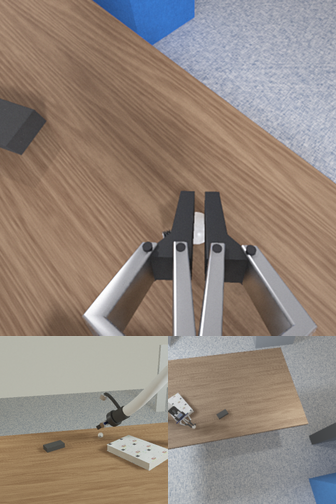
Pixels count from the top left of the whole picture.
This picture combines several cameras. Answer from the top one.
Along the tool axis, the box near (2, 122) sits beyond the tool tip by 73 millimetres.
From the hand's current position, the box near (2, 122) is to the left.
